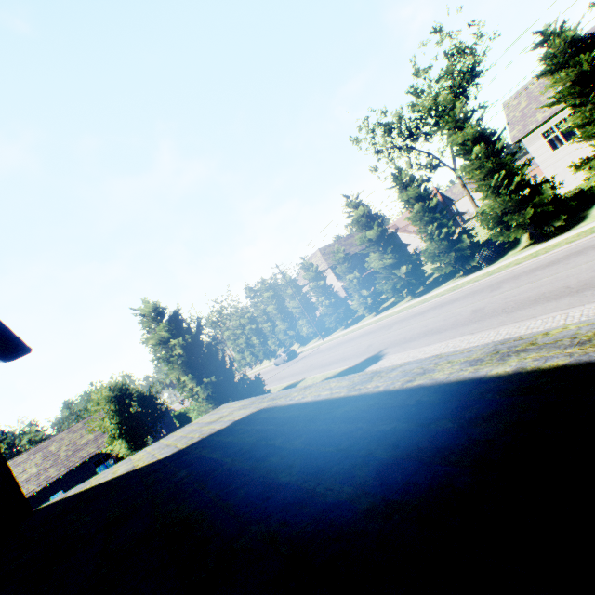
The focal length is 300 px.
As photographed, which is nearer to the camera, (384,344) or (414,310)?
(384,344)

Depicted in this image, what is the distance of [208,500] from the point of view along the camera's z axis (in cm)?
221

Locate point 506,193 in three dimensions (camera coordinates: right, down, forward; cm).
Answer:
(1392, -691, 1984)

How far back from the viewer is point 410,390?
2912 millimetres

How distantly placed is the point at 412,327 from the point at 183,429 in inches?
591

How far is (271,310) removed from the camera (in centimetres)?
4700

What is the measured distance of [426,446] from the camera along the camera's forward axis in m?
1.65

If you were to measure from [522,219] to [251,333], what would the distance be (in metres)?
45.5

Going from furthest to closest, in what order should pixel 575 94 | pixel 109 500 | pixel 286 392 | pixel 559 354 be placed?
pixel 575 94 → pixel 286 392 → pixel 109 500 → pixel 559 354

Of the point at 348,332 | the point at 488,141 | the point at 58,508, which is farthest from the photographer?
the point at 348,332

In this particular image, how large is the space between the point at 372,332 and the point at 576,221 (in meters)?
15.2

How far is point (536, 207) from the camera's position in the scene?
1967 cm

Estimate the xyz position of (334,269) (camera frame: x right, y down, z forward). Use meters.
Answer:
(5.64, -4.35, 45.66)

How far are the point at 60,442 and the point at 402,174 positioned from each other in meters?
46.7

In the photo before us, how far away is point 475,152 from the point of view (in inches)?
794

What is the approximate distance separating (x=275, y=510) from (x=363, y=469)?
1.75 ft

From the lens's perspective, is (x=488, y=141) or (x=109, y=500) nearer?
(x=109, y=500)

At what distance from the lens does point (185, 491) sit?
2674 mm

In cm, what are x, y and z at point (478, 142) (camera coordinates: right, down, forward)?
(1250, -1070, 2056)

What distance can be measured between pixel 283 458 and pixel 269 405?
375 centimetres

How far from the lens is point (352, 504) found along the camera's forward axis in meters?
1.39

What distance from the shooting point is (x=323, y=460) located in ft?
6.74

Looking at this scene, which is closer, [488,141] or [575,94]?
[575,94]
